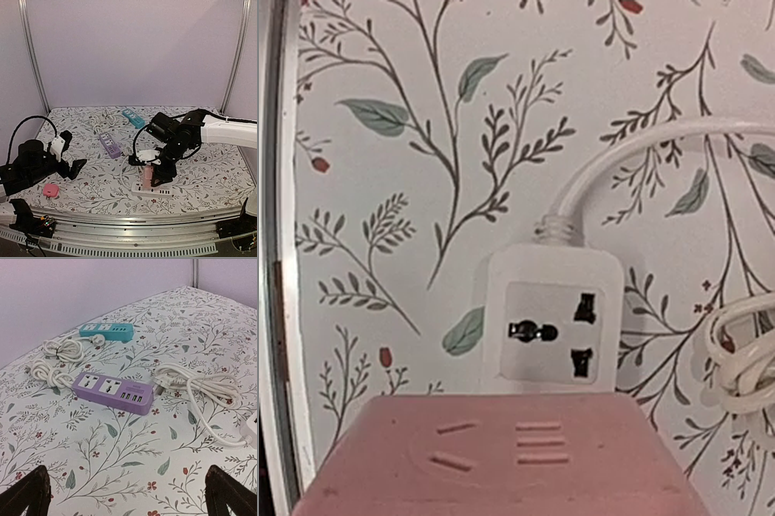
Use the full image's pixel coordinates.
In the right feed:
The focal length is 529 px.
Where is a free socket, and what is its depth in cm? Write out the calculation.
Location: (548, 317)
Endpoints: (548, 382), (556, 287)
Size in the image = sqrt((556 - 548)**2 + (382 - 287)**2) = 95 px
Real size ~ 3.4 cm
Depth = focal length * real size / size in the image = 529 * 3.4 / 95 = 18.9 cm
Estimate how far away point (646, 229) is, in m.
0.21
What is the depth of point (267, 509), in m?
0.24
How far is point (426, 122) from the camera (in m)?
0.21
